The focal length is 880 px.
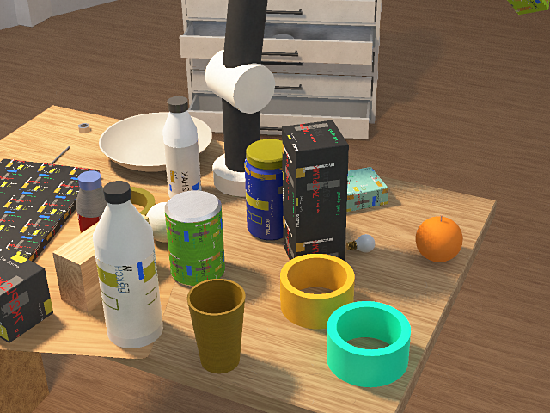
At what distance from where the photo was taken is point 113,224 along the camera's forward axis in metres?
1.00

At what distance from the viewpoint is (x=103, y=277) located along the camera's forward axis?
3.387ft

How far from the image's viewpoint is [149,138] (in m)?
1.52

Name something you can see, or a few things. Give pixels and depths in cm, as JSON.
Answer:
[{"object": "bulb", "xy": [362, 243], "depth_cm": 122.5}, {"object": "bottle", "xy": [127, 271], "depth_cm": 101.7}, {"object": "jar", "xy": [265, 189], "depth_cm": 121.6}]

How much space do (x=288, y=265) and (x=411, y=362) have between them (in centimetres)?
20.1

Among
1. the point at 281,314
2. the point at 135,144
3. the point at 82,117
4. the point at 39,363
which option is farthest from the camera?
the point at 39,363

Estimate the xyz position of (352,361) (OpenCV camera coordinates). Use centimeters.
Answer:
(8.8, 17.6, 100.3)

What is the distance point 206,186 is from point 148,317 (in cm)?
37.4

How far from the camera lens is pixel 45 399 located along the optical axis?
214.7cm

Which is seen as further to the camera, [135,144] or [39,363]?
[39,363]

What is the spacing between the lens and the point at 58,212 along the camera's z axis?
1312 mm

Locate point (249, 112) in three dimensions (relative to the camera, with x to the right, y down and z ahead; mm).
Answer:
(-37, -138, 1295)

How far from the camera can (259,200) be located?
4.027 ft

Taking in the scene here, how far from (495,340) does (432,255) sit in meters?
1.20

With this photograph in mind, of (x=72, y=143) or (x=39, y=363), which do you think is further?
(x=39, y=363)

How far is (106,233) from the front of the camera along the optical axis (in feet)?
3.29

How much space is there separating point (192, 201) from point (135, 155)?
356 millimetres

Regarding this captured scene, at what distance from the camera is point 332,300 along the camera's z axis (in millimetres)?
1084
